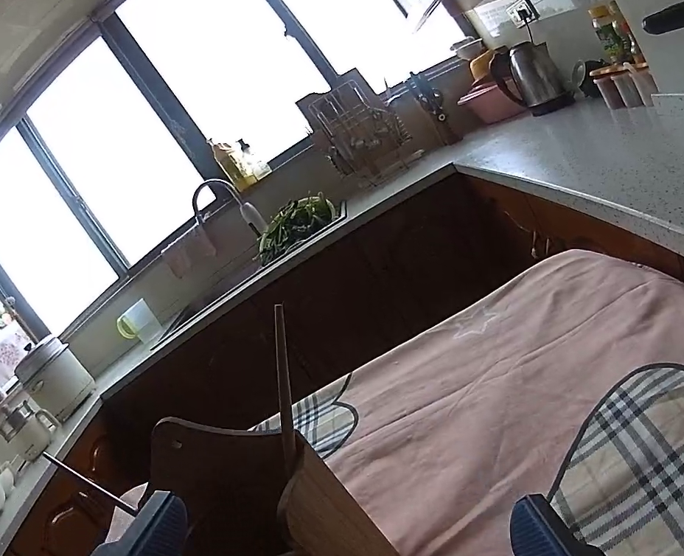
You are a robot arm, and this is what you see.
Query: depth of pixel [556, 248]
[A] 77.4 cm [B] 145.1 cm [C] 41.3 cm
Result: A
Query: Depth order question: does pixel [435, 29] come after pixel [625, 317] going away from the camera?
[A] No [B] Yes
Result: B
Query: Checking: how far is pixel [243, 490] from my camera right now?
[A] 11.5 cm [B] 24.0 cm [C] 5.5 cm
Result: B
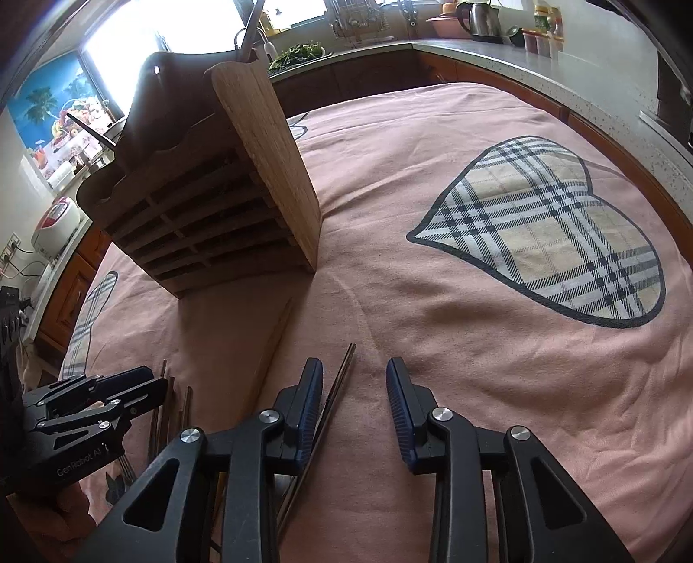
Query: depth of pixel [318, 180]
[A] 45.8 cm [B] 23.2 cm
Result: B
Query: Depth order question: does pixel [461, 345] come after pixel [170, 370] going away from the camera?
[A] No [B] Yes
Result: A
Query: Checking: how far is pixel [155, 414] from my camera right now?
[A] 13.9 cm [B] 3.5 cm [C] 6.9 cm [D] 1.7 cm
Result: A
